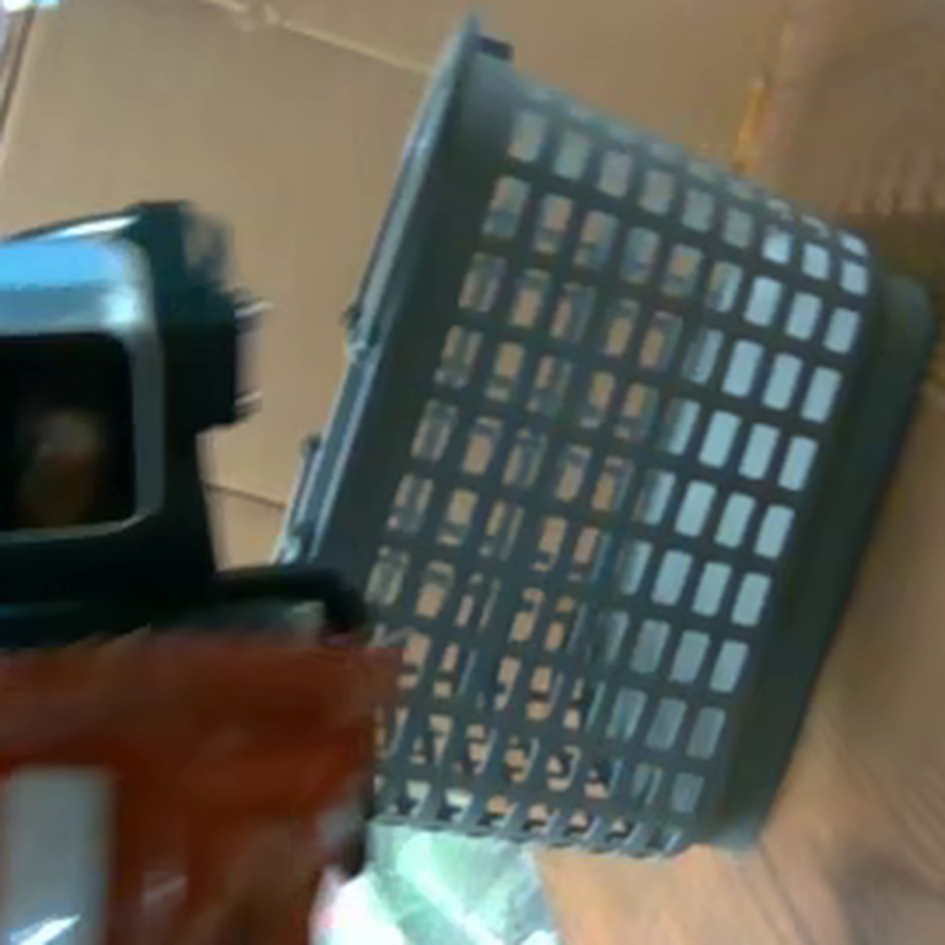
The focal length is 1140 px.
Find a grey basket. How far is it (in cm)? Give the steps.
Position in the image: (593, 467)
Endpoints: (471, 832), (698, 162)
Apparent span = √((698 - 471)² + (832 - 162)²) = 707 px
Actual span ≈ 34.6 cm
Depth = focal length × actual span / apparent span = 1140 × 34.6 / 707 = 55.8 cm
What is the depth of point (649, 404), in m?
0.541
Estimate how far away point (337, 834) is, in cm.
10.2
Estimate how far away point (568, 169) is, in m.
0.524
